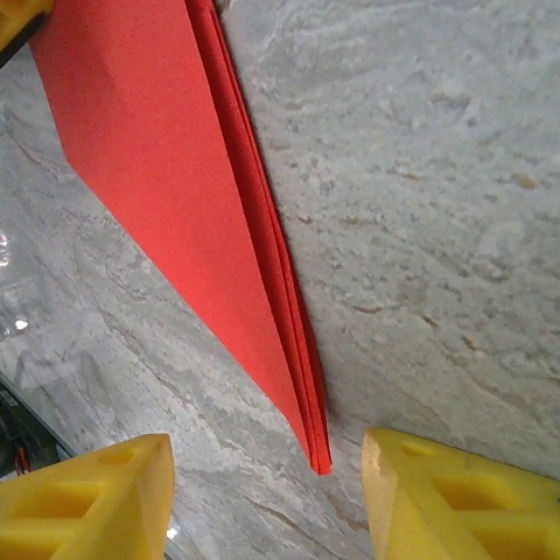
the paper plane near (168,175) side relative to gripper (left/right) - Left.
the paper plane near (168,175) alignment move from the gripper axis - Left by 1.0 inches, up by 1.8 inches.
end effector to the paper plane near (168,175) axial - 1.8 inches.
